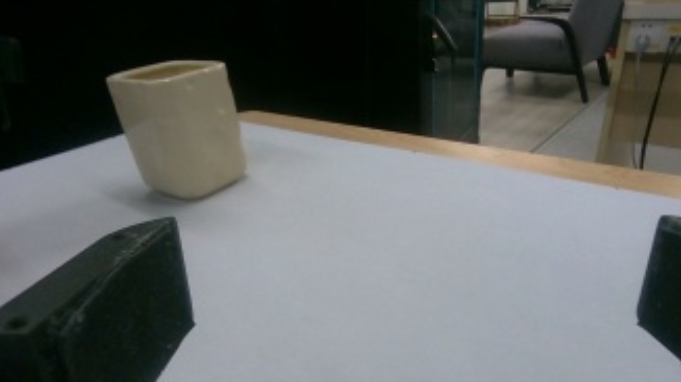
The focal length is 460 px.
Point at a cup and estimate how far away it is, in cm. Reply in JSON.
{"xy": [172, 94], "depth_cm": 36.6}
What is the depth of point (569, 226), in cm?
33.3
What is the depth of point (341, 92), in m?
1.546
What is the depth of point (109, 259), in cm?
7.1
